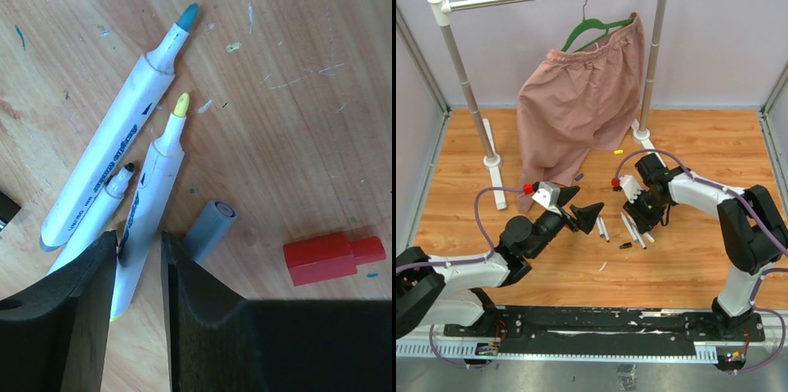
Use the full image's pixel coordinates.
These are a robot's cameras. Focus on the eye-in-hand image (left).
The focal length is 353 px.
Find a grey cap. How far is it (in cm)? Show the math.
Pixel: (209, 231)
Opposite edges: (195, 221), (221, 239)
Size in pixels = √((221 - 195)² + (239 - 221)²) = 32 px
Real size ≈ 1.2 cm
Depth = focal length · real size / size in pixels = 353 · 1.2 / 32 = 13.2 cm
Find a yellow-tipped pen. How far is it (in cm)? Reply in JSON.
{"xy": [155, 175], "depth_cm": 12.7}
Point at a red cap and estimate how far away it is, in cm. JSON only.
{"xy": [328, 255], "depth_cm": 13.0}
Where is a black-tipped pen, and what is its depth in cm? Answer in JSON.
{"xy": [107, 197], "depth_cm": 13.8}
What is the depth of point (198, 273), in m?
0.095
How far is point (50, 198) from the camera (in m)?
0.151
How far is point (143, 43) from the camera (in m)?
0.113
